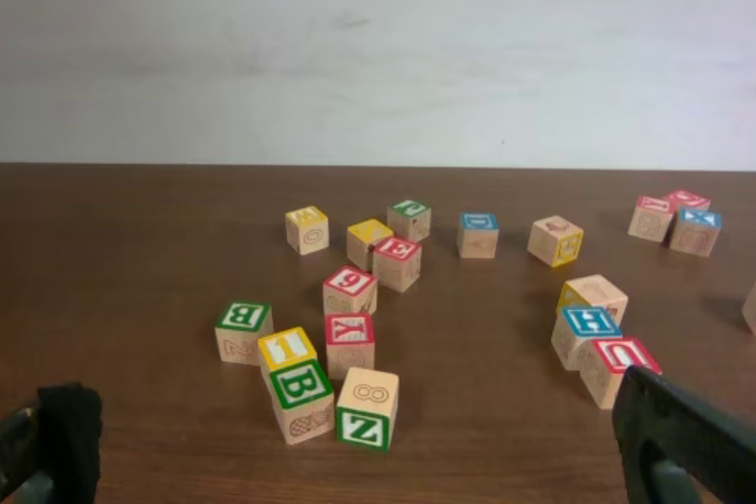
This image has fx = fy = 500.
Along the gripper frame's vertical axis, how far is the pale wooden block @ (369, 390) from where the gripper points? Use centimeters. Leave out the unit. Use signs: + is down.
+12.7
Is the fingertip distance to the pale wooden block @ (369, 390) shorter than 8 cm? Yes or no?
no
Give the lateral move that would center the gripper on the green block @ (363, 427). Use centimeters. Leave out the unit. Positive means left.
-1.2
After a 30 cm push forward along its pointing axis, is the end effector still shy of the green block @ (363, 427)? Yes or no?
no
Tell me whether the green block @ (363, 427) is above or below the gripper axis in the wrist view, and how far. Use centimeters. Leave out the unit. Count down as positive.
+14.1
